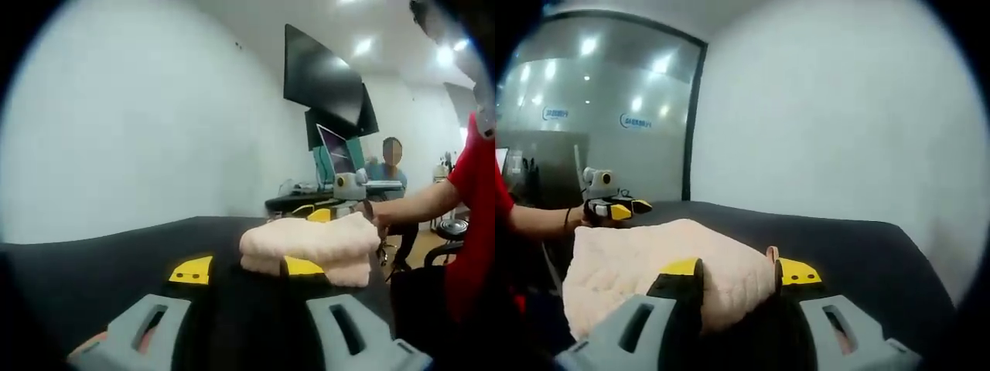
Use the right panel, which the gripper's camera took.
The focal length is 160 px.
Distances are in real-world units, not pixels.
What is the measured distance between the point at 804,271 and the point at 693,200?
1.135 meters

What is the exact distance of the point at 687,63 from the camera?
3.547 feet

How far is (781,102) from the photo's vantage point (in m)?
0.688

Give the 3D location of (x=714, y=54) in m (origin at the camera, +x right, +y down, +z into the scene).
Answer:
(-0.233, -1.126, 1.060)

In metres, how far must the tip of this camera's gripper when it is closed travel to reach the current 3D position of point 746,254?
0.012

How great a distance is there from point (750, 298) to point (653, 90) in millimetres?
1314

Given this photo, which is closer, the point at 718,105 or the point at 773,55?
the point at 773,55

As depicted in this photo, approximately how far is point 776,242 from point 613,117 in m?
1.148

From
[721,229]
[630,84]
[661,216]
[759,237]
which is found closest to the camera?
[759,237]

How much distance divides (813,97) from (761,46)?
55.4 cm

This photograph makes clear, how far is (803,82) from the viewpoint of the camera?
1.974ft

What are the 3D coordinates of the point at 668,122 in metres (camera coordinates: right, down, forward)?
(-0.539, -0.460, 1.051)

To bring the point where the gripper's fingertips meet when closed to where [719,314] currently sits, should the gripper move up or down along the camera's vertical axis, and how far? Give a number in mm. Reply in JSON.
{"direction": "down", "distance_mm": 25}

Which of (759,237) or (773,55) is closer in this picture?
(759,237)

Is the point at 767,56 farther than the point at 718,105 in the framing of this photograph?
No

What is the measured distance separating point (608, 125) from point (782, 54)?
44.40 inches

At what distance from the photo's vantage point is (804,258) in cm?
23.4

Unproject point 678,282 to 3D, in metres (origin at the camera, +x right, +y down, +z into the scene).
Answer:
(-0.033, 0.051, 0.071)

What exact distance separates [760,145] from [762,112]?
18.0 centimetres

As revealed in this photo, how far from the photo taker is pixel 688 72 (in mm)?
1107

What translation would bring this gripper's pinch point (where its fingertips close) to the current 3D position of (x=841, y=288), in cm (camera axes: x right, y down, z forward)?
(10.1, 6.0, 0.3)

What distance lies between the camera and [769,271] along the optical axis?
0.120 m

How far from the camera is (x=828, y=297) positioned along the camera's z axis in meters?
0.056

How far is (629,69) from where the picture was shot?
74.5 centimetres

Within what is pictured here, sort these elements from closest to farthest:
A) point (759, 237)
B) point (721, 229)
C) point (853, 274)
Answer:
point (853, 274), point (759, 237), point (721, 229)

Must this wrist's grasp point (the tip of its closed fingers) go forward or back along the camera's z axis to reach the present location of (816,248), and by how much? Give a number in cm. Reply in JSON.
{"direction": "forward", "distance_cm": 14.1}

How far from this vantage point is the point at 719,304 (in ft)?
0.270
